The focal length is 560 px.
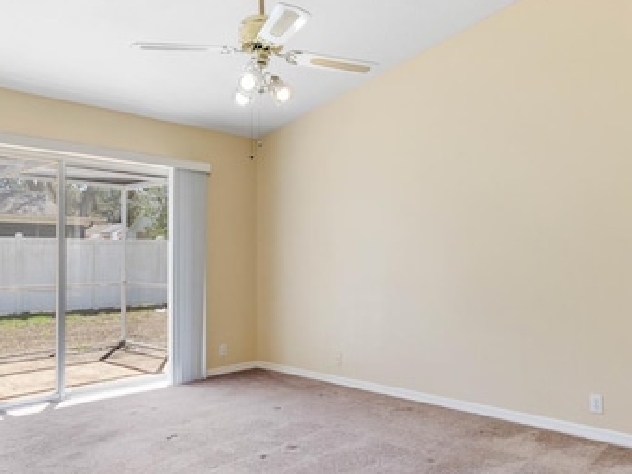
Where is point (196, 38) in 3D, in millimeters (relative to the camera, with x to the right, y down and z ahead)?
(-899, -1477, 4196)

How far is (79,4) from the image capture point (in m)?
3.60

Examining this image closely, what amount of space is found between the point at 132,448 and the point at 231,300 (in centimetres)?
261

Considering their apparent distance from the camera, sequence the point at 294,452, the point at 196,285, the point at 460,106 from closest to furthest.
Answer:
the point at 294,452 < the point at 460,106 < the point at 196,285

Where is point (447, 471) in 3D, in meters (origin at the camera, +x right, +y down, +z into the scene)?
(0.80, 1.45, 3.47)

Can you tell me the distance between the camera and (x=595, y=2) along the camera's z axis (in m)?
4.13

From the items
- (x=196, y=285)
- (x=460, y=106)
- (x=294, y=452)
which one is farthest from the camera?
(x=196, y=285)

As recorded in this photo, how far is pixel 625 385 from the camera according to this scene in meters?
3.96

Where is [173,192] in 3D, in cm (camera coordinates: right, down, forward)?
(-147, -45, 575)

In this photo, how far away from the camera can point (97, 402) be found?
4970 millimetres

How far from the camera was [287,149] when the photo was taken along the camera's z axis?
6233 mm

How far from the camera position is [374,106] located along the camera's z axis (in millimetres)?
5449

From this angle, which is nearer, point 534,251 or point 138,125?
point 534,251

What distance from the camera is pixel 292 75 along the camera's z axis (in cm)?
509

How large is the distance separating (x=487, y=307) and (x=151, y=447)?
2.81 m

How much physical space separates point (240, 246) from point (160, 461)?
3.14m

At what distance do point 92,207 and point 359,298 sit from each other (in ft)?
9.05

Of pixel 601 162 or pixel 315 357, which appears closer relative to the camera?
pixel 601 162

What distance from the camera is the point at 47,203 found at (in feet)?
16.6

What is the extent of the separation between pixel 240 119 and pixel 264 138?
57 centimetres

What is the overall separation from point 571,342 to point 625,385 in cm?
44

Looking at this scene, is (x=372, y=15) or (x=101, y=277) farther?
(x=101, y=277)

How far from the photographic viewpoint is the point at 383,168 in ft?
17.6
